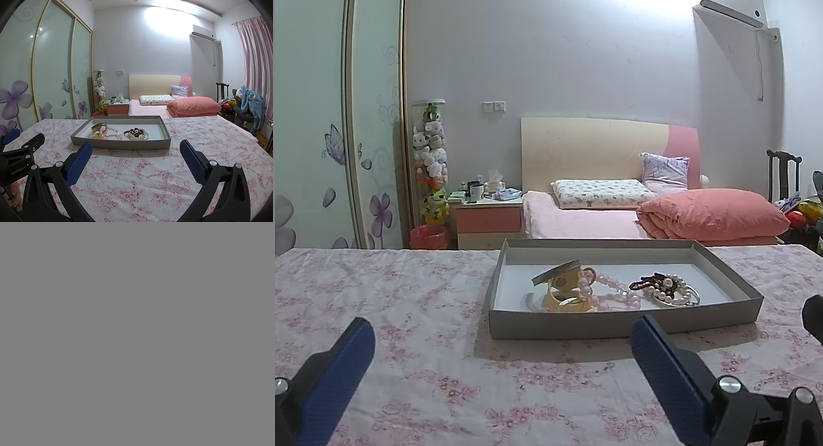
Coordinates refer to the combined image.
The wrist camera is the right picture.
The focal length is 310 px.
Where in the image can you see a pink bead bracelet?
(599,291)

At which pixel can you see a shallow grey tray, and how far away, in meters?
(622, 324), 0.294 meters

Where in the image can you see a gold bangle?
(556, 304)

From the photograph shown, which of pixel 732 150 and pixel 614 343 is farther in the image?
pixel 732 150

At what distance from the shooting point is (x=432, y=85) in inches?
81.11

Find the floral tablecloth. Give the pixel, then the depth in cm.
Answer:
[454, 409], 20.0 cm

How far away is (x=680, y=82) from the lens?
2.268m

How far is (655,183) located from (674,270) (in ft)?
6.172

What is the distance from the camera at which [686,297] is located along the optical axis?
1.187 ft

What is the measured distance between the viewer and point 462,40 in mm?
1998

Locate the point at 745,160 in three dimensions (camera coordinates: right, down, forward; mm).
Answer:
(1890, -591, 2504)

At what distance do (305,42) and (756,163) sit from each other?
346.9cm

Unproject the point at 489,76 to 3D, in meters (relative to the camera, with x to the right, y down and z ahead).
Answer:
(-0.409, -1.091, 2.103)

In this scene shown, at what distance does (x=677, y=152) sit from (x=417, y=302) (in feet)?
7.932

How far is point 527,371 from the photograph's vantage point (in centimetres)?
25.2

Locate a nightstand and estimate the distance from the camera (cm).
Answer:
(489,217), 202.3 cm

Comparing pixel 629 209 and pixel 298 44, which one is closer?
pixel 298 44

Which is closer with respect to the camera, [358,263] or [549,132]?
[358,263]

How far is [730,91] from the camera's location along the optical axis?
7.634 feet

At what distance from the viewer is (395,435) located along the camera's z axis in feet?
0.541

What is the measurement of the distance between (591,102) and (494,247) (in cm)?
129.1

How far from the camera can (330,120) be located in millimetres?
1129
